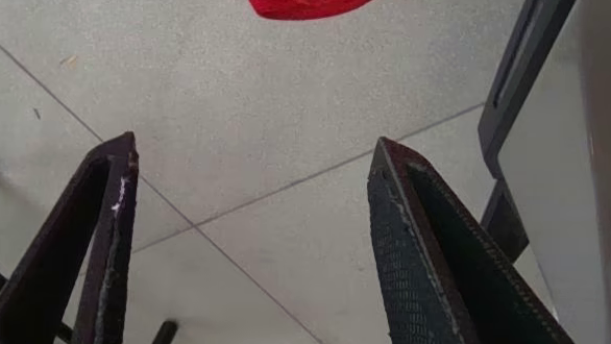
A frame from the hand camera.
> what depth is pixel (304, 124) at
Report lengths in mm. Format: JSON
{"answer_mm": 759}
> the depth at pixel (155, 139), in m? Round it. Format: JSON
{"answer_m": 0.80}
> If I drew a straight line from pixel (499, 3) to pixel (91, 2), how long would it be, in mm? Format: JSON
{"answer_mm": 395}
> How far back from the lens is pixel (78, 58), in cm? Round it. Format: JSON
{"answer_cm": 73}
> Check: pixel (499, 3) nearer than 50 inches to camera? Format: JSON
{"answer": true}
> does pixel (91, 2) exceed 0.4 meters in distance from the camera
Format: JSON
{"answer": true}
